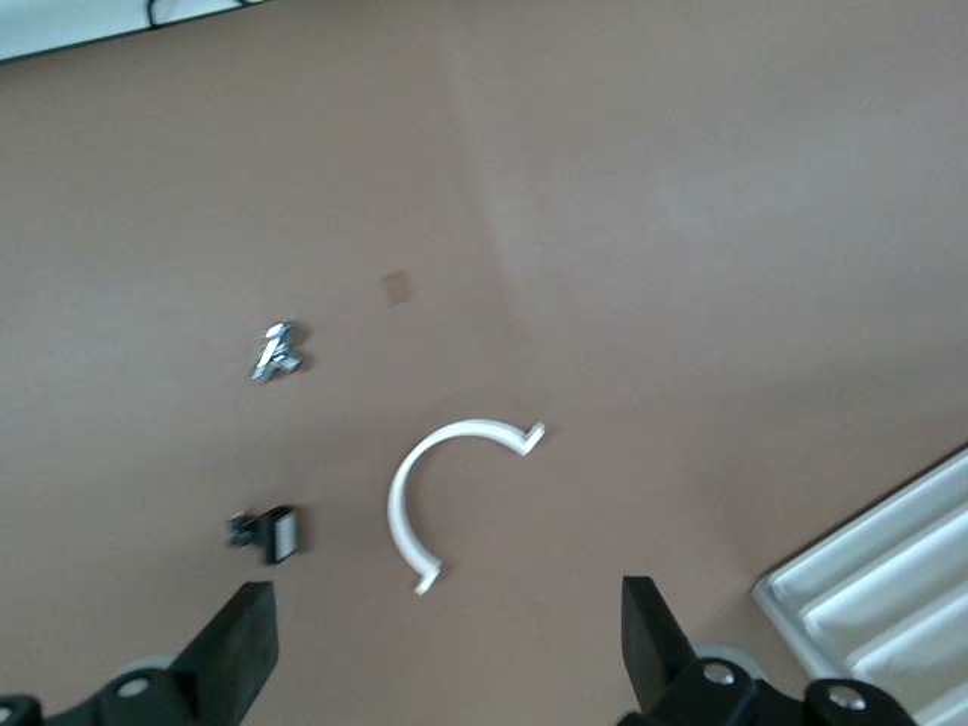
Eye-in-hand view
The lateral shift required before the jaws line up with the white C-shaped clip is 1.0 inches right.
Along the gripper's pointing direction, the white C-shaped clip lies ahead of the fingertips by 15.6 inches.
